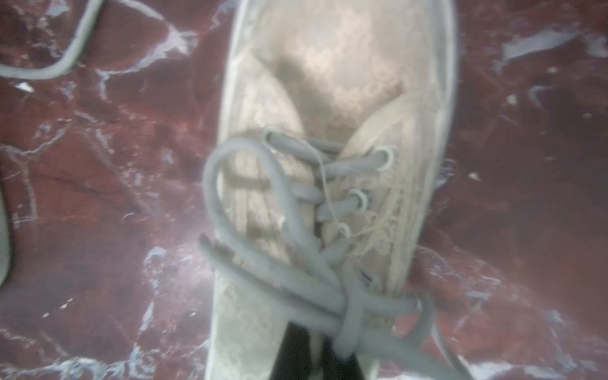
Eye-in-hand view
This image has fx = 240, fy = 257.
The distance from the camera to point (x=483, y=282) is 137 mm.
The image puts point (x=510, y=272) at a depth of 134 mm.
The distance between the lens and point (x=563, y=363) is 139 mm.
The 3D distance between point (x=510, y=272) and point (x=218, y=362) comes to 155 mm.
